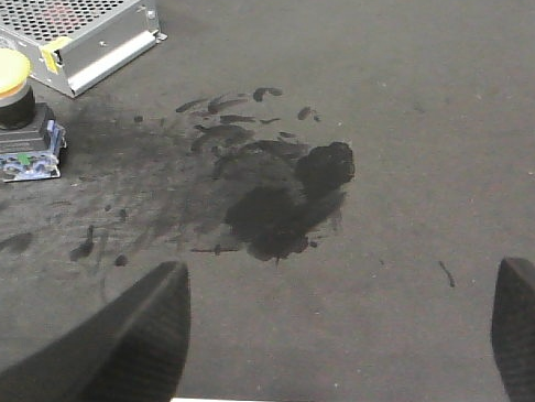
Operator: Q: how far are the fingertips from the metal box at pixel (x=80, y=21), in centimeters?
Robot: 36.3
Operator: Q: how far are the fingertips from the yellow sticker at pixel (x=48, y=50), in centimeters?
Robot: 33.7
